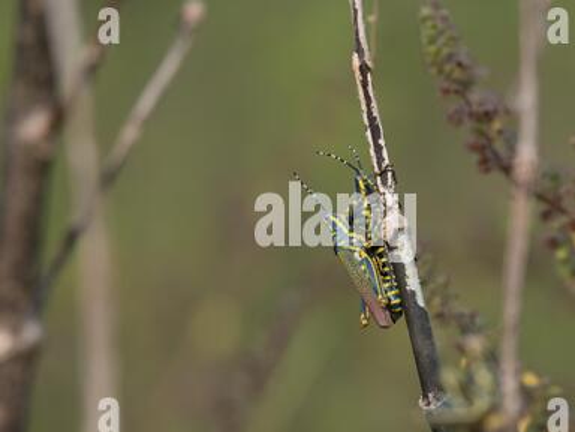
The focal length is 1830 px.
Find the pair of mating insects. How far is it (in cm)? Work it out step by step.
Pixel: (363, 249)
Endpoints: (336, 155), (385, 327)
Apparent span = sqrt((385 - 336)**2 + (327 - 155)**2) = 179 px
True span ~ 7.5 cm
Depth = focal length * true span / apparent span = 1830 * 7.5 / 179 = 76.7 cm
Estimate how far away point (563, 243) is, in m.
0.76
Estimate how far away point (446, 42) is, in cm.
72.1
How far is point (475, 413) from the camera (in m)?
0.62
